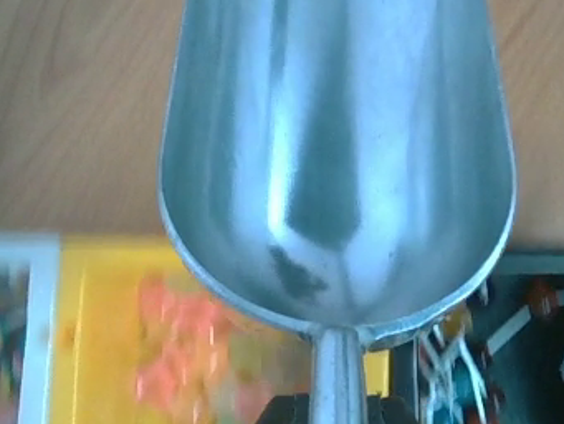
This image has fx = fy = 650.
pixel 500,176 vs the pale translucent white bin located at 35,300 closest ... Pixel 500,176
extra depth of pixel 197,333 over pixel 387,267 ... 0.194 m
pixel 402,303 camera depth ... 0.103 m
